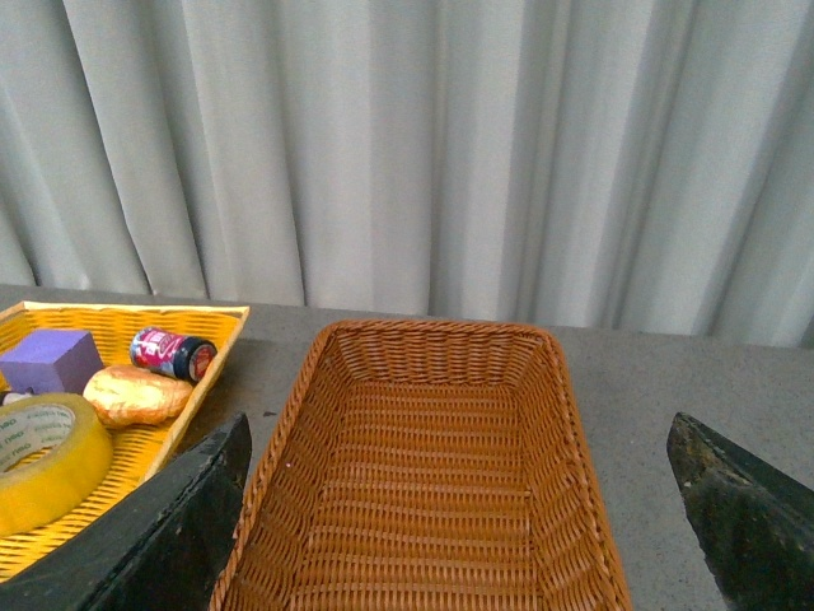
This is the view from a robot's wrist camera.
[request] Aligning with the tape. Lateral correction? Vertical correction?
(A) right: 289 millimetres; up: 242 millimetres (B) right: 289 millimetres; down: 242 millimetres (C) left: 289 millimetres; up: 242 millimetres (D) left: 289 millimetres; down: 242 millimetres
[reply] D
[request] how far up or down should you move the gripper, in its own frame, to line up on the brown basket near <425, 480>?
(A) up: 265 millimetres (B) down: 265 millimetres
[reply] B
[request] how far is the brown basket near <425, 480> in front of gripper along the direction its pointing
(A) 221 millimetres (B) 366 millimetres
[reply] A
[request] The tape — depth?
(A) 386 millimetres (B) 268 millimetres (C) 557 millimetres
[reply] A
